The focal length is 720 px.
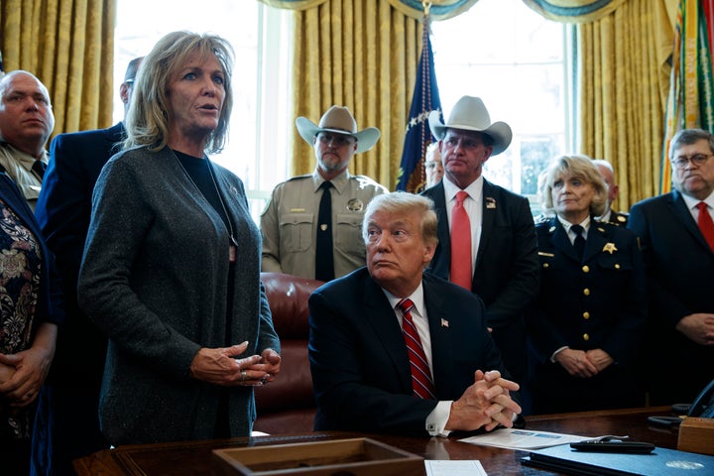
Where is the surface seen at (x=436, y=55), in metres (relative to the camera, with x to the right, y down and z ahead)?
(0.67, -1.53, 6.04)

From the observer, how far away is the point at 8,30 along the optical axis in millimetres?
4496

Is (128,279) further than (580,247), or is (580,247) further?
(580,247)

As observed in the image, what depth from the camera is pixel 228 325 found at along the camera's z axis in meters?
1.83

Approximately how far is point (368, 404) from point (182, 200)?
71 centimetres

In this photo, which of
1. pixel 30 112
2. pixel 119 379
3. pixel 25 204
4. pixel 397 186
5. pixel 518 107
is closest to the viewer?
pixel 119 379

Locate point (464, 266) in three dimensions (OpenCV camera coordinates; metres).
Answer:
(0.46, 0.12, 3.06)

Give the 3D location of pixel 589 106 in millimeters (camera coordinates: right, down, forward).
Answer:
(1894, -1070, 5871)

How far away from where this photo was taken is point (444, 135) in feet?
11.5

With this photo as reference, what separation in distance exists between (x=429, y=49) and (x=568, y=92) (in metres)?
1.42

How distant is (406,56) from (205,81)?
3.92 m

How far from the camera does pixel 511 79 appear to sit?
6.21 m

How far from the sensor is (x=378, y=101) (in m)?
5.54

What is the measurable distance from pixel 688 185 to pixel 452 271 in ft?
4.45

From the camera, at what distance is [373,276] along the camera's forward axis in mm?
2223

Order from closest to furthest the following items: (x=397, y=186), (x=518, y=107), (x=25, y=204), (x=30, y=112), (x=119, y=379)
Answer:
(x=119, y=379), (x=25, y=204), (x=30, y=112), (x=397, y=186), (x=518, y=107)

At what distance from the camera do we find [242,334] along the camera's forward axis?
184 centimetres

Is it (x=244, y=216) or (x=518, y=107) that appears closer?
(x=244, y=216)

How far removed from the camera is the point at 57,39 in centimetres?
465

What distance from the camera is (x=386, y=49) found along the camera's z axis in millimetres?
5531

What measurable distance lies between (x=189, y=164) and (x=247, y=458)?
103 centimetres

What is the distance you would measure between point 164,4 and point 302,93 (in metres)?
1.26

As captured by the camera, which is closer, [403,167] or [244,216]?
[244,216]
